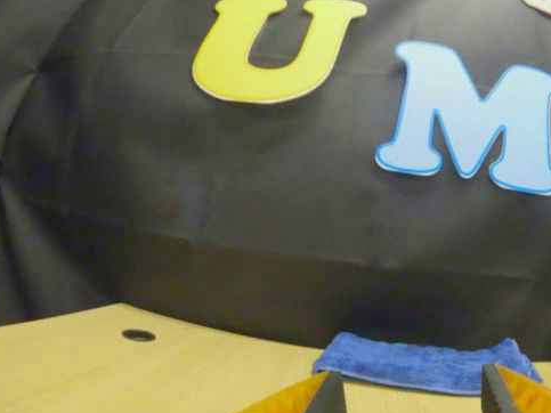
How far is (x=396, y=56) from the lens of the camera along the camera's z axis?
2.164 feet

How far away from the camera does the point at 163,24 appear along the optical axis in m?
0.78

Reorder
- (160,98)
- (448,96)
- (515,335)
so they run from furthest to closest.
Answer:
(160,98), (448,96), (515,335)

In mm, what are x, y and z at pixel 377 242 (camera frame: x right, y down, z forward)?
(174, 71, 609)

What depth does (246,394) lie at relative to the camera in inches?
16.48

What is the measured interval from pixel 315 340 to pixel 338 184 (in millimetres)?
326

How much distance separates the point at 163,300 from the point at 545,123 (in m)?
0.89

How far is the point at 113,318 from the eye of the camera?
0.65 m

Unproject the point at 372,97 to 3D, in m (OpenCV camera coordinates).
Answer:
(0.173, -0.239, 0.652)

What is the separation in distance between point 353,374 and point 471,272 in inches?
11.77

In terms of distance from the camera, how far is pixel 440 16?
0.66 meters

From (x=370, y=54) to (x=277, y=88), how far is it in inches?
8.01

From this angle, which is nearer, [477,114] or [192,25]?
[477,114]

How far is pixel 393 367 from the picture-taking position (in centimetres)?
47.5

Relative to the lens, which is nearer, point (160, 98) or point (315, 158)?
point (315, 158)

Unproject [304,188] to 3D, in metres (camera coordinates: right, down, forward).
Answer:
(0.050, -0.035, 0.649)

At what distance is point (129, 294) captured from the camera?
2.386 feet

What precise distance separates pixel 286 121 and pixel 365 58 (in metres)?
0.22

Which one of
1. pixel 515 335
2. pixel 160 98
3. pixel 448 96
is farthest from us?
pixel 160 98

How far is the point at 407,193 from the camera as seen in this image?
0.61m

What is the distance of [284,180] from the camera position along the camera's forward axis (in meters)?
0.66

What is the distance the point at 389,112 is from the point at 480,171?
0.22m

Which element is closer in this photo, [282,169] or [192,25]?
[282,169]
